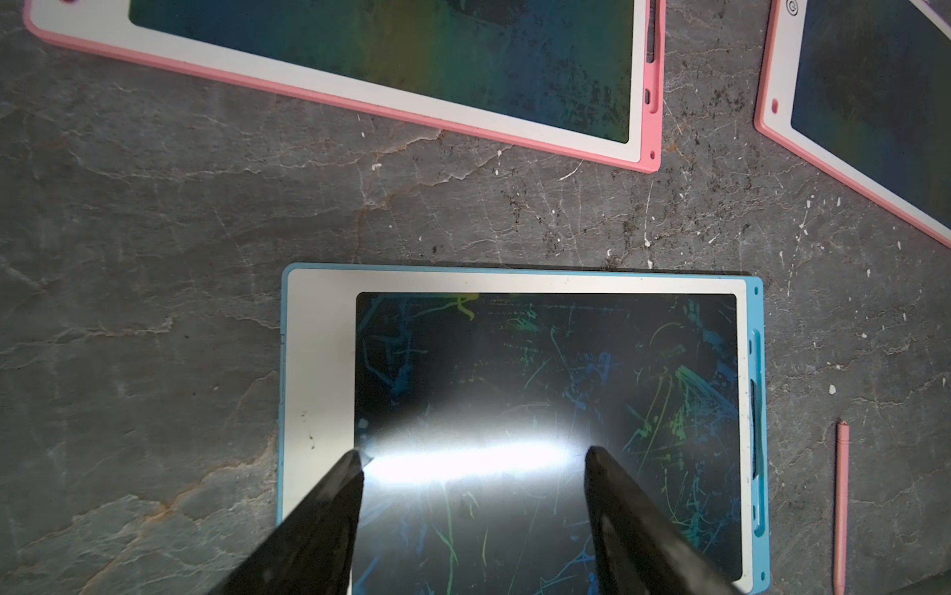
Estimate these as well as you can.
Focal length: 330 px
[INFO] fingertips to the smooth pink stylus @ 843,426 along approach axis: 11cm.
[INFO] gripper lateral delta to the smooth pink stylus @ 843,426: Right 27cm.
